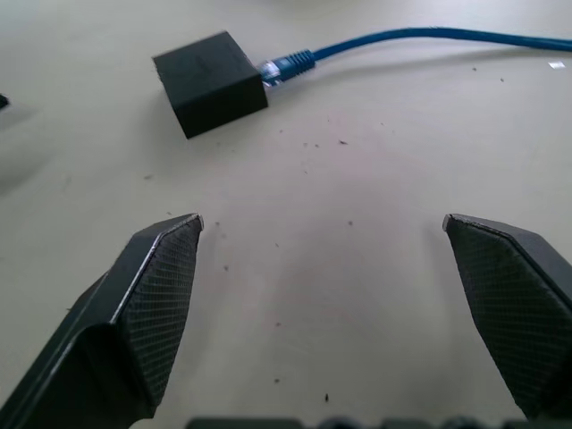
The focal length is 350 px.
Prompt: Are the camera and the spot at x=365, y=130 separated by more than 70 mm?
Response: yes

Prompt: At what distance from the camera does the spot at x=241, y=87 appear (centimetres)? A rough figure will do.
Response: Seen from the camera, the spot at x=241, y=87 lies at a depth of 15 cm.

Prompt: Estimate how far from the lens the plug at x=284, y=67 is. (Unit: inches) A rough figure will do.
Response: The range from the camera to the plug at x=284, y=67 is 7 in.

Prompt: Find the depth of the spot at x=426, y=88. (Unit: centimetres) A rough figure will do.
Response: The spot at x=426, y=88 lies at roughly 15 cm from the camera.

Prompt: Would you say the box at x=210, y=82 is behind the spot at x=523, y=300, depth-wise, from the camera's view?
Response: yes

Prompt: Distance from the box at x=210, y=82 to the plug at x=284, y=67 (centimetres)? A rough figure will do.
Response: A straight line from the plug at x=284, y=67 to the box at x=210, y=82 would be 4 cm long.

